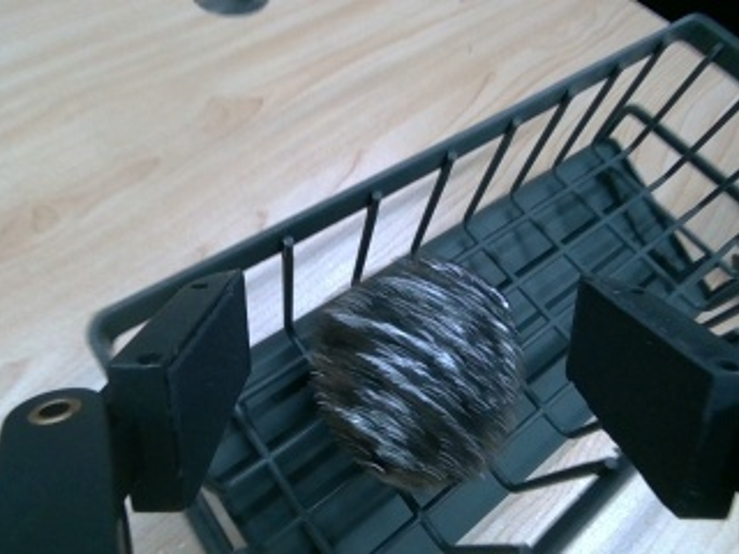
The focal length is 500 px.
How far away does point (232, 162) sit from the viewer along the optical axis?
0.834ft

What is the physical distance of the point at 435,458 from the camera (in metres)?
0.123

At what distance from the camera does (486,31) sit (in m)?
0.339

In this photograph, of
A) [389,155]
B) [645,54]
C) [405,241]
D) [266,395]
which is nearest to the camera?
[266,395]

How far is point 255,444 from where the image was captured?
15.6cm

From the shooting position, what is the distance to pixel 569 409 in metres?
0.198

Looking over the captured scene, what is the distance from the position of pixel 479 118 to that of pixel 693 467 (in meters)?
0.257

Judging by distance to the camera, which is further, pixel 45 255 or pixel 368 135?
pixel 368 135

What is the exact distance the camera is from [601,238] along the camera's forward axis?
0.716ft

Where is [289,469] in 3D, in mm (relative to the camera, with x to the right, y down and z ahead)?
(-25, 61, 159)

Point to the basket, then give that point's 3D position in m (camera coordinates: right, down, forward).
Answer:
(518, 116), at (0.046, -0.049, 0.154)

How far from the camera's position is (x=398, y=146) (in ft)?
0.905

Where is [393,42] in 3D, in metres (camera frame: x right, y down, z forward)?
(0.015, -0.149, 0.319)

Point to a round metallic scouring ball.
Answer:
(414, 370)

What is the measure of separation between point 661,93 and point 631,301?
319mm

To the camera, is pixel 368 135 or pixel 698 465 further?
pixel 368 135

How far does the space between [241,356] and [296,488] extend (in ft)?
0.260

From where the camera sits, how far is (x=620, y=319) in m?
0.085

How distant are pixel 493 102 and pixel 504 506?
0.225 meters
